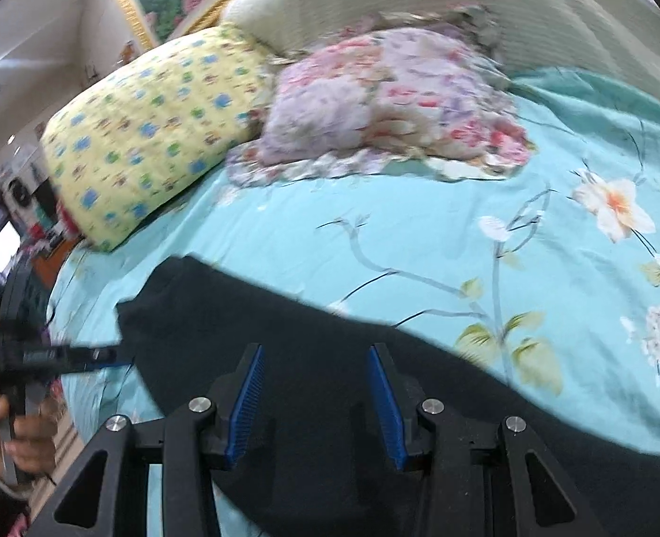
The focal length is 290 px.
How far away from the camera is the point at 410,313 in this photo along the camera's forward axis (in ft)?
0.689

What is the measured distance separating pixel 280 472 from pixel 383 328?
11.4cm

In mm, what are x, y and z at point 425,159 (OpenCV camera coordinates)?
(112, -127, 312)

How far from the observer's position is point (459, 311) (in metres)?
0.195

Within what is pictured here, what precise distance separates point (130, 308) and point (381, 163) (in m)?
0.343

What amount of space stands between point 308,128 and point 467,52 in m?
0.270

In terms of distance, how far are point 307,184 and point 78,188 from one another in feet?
1.338

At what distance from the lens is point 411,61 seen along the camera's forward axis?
12.14 inches

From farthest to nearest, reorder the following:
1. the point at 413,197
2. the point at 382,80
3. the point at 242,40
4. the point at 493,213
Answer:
the point at 242,40
the point at 382,80
the point at 413,197
the point at 493,213

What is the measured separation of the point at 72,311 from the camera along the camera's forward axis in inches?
14.02

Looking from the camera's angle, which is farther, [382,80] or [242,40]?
[242,40]

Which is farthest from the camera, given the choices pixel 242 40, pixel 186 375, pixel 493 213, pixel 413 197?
pixel 242 40

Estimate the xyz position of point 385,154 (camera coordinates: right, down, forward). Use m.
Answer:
(0.072, -0.146, 0.351)

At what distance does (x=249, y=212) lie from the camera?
1.309 ft

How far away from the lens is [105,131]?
37.5cm

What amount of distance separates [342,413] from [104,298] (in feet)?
1.429

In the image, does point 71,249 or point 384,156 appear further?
point 71,249

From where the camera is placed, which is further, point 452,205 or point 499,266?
point 452,205

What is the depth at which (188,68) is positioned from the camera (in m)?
0.433

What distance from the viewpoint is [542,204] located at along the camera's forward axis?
223mm

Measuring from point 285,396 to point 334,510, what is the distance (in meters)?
0.082

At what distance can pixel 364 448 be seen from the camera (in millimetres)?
139

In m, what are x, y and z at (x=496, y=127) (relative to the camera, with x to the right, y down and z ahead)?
(0.210, -0.177, 0.289)
